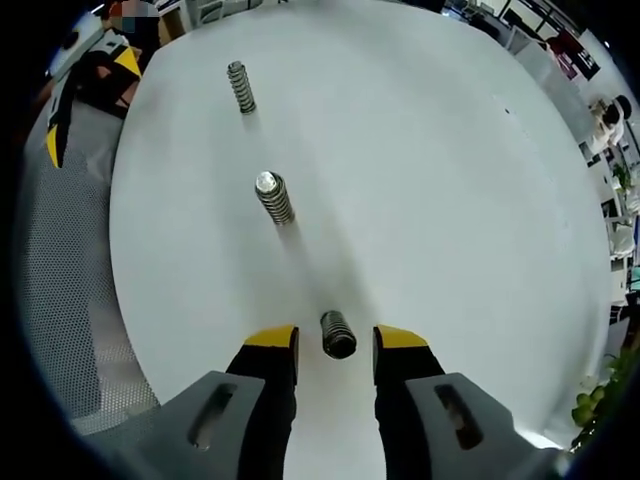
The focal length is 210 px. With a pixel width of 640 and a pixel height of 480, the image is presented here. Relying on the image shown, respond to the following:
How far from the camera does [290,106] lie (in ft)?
0.572

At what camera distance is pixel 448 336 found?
0.456ft

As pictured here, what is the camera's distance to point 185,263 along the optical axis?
139 mm

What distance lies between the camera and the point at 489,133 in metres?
0.192

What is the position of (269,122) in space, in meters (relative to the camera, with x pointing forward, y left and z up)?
(0.169, 0.054, 0.104)

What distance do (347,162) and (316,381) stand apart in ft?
0.557

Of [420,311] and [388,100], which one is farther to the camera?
[388,100]

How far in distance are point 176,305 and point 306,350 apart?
108 mm

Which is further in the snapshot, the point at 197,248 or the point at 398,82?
the point at 398,82

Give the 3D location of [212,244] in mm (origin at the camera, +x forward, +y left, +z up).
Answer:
(143, 87, -6)

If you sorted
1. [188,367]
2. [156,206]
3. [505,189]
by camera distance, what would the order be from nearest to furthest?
[188,367] < [156,206] < [505,189]

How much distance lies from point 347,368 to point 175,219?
180 mm

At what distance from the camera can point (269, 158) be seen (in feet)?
0.527

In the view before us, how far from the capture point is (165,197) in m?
0.148

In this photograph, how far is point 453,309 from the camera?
0.144 m

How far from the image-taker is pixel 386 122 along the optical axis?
17.7cm

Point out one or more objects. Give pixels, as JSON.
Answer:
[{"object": "end spring", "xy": [339, 333]}]

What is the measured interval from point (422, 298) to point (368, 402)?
93mm
